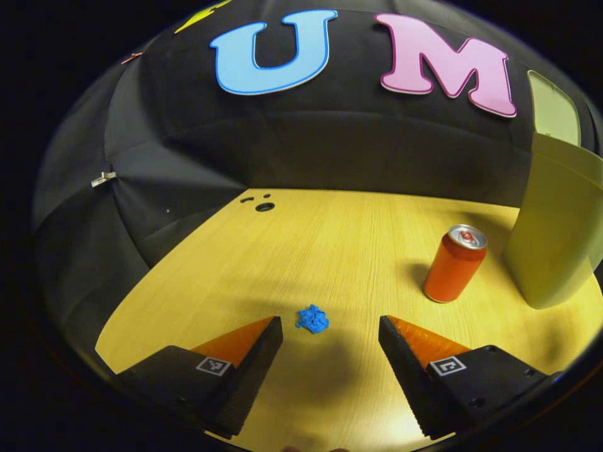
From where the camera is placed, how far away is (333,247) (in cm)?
35.6

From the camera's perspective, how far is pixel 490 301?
17.9 centimetres

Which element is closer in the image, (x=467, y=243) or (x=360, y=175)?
(x=467, y=243)

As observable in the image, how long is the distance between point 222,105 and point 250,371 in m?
0.603

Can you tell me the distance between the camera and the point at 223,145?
52.1cm

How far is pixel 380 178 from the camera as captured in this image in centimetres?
48.7

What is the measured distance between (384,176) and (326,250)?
0.957 feet

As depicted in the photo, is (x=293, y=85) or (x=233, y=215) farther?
(x=233, y=215)

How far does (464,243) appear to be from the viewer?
0.165m

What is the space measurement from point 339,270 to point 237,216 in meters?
0.324

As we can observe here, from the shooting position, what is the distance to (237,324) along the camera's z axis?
0.228 m

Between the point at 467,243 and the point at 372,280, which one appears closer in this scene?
the point at 467,243

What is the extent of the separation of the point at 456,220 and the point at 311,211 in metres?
0.364

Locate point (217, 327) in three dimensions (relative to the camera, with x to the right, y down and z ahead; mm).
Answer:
(-118, 151, 222)

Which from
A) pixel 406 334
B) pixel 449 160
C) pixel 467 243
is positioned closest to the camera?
pixel 406 334

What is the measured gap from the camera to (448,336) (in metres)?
0.161

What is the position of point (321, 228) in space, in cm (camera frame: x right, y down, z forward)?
(4.1, 0.7, 41.5)

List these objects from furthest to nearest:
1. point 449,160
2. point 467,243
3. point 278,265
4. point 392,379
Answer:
point 449,160
point 278,265
point 467,243
point 392,379

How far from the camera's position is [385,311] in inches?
8.72

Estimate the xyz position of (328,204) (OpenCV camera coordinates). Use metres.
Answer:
(0.069, -0.063, 0.509)

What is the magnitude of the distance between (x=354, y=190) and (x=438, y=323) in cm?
44.4

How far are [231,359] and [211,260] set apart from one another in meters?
0.302

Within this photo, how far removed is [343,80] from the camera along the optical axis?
325mm
